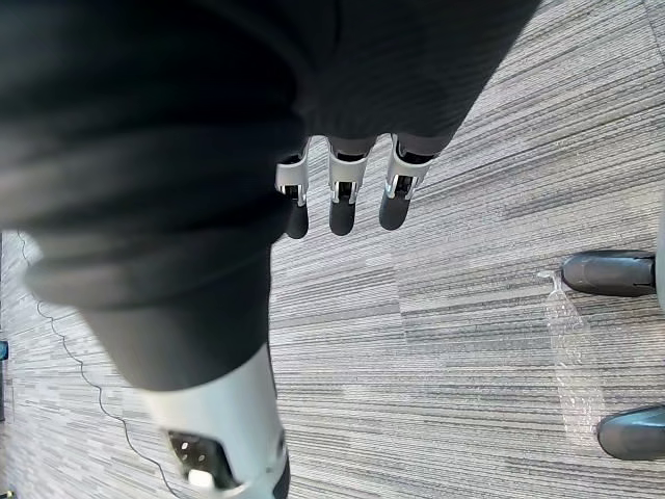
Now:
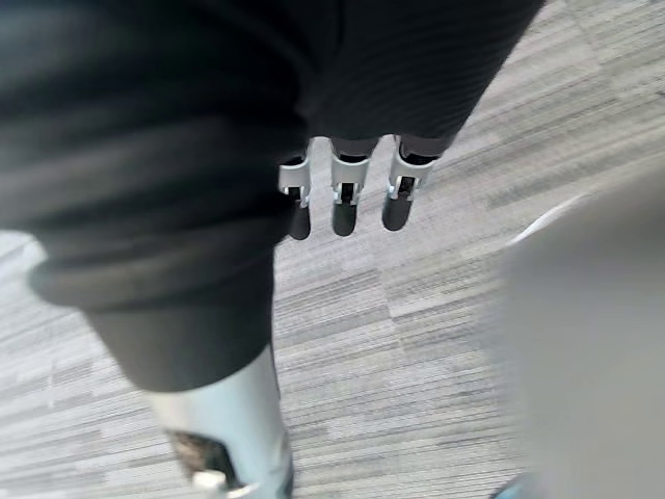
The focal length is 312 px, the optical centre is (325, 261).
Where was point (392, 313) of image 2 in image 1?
[401, 308]
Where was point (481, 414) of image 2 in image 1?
[464, 405]
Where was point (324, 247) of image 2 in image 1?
[351, 243]
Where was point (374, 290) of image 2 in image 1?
[389, 286]
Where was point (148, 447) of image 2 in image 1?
hidden
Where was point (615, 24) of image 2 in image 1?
out of view
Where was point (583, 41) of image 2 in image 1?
[646, 24]
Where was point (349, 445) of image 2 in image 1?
[358, 405]
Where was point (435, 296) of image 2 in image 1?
[440, 299]
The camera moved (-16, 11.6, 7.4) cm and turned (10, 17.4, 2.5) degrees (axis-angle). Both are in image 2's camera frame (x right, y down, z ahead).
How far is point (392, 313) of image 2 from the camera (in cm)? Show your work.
In image 1: (401, 308)
Lens distortion: small
Corrected for the turn = (401, 308) rotated by (-10, -17.4, -2.5) degrees = (309, 363)
Parallax in x = 309 - 392 = -83 px
Pixels from centre = 309 - 325 = -16 px
Depth = (focal length × move right - pixels from centre × move ahead) / parallax = (312 × (-16) - (-16) × 7.4) / (-83) = (-4992 - (-118.4)) / (-83) = -4873.6 / (-83) = 58.7 cm
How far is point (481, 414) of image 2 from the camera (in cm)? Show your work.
In image 1: (464, 405)
Lens distortion: small
Corrected for the turn = (464, 405) rotated by (-10, -17.4, -2.5) degrees = (376, 456)
Parallax in x = 376 - 481 = -105 px
Pixels from centre = 376 - 325 = 51 px
Depth = (focal length × move right - pixels from centre × move ahead) / parallax = (312 × (-16) - 51 × 7.4) / (-105) = (-4992 - 377.4) / (-105) = -5369.4 / (-105) = 51.1 cm
